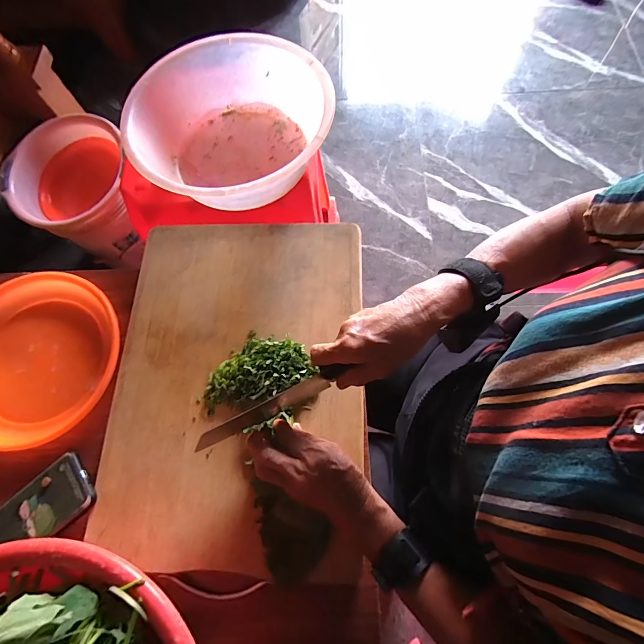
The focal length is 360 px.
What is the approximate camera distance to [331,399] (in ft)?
1.426

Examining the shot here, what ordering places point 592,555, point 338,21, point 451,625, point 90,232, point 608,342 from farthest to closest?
1. point 338,21
2. point 90,232
3. point 451,625
4. point 608,342
5. point 592,555

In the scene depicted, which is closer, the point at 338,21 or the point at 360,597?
the point at 360,597

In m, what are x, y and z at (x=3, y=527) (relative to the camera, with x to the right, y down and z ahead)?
(-0.364, 0.235, 0.407)

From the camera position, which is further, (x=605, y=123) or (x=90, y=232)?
(x=605, y=123)

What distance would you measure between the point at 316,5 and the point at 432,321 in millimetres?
2334

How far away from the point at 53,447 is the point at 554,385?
1.820ft

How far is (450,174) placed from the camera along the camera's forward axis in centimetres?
121.0

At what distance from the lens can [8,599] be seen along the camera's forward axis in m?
0.317

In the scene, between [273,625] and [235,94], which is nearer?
[273,625]

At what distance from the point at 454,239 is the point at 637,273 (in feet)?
2.910

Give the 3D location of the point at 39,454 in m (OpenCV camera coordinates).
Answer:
(-0.358, 0.167, 0.450)

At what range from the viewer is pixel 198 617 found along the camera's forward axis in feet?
1.246

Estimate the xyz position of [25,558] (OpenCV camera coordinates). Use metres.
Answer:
(-0.265, 0.211, 0.317)

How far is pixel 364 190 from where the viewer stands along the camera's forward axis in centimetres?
118.1

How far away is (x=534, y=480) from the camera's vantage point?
0.235 meters

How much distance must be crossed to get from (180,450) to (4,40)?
102.3 centimetres

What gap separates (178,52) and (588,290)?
0.626m

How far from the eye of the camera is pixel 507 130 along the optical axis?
4.252ft

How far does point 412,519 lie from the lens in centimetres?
36.1

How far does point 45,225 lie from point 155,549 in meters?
0.784

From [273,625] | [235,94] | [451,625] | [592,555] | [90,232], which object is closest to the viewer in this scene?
[592,555]

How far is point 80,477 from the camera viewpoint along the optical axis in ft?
1.356
